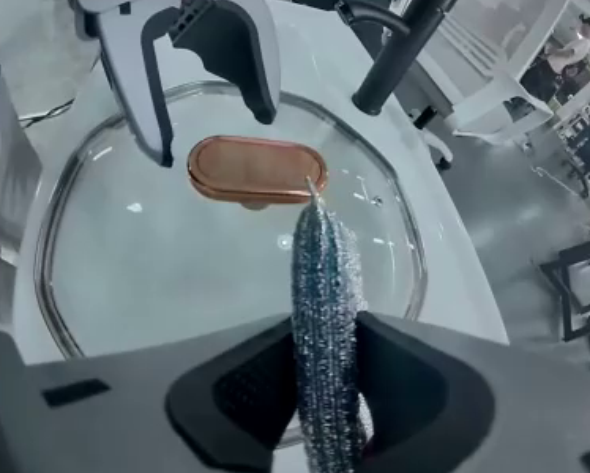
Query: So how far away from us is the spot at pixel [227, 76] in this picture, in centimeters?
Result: About 17 centimeters.
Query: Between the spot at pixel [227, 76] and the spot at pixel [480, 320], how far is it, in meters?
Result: About 0.33 meters.
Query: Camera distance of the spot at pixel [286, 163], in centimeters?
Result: I'd say 12 centimeters.
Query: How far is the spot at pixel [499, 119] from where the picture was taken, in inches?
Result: Its depth is about 22 inches.
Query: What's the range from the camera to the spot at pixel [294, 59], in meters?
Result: 0.30 meters, roughly.
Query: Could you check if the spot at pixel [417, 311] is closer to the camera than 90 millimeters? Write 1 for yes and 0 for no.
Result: 0
